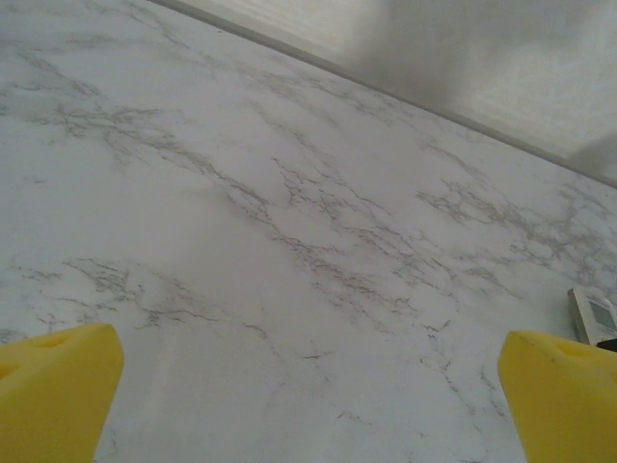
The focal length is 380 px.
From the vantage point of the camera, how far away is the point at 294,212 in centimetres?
32.0

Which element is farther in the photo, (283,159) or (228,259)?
(283,159)

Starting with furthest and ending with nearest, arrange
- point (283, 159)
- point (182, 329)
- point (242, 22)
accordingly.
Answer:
point (242, 22)
point (283, 159)
point (182, 329)

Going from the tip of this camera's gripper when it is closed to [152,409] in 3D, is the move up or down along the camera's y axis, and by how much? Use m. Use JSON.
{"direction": "down", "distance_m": 0.068}

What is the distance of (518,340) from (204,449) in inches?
7.11

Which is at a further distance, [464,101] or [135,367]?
[464,101]

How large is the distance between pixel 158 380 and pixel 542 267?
38.7 centimetres

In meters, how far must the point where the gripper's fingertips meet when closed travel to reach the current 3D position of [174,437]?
0.150

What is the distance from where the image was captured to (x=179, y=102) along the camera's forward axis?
0.346m

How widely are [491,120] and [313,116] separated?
29.7 cm

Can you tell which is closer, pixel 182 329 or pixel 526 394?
pixel 526 394

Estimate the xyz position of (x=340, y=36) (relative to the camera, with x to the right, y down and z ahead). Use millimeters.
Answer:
(42, -242, 470)

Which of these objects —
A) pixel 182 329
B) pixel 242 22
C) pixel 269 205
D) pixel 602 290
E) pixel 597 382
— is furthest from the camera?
pixel 242 22

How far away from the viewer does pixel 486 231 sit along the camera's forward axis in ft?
1.314

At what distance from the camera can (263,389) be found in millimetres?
230

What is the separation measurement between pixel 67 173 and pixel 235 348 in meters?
0.172

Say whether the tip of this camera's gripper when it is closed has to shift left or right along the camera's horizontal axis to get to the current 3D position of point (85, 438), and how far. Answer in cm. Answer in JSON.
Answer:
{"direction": "left", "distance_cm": 5.0}

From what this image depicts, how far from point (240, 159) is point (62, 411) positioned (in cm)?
27.6

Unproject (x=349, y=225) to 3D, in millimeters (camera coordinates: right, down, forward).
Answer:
(37, -4, 334)

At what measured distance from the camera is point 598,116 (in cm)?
52.5

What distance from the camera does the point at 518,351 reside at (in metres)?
0.087

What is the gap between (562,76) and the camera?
1.591 ft

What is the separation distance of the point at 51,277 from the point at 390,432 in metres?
0.232

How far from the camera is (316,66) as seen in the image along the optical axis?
0.478 meters

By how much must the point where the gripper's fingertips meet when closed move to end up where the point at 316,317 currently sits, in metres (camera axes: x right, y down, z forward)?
(0.006, 0.033, 0.176)

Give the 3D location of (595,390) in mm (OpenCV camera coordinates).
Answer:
(49, 28, 64)

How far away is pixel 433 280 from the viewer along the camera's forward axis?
1.090ft
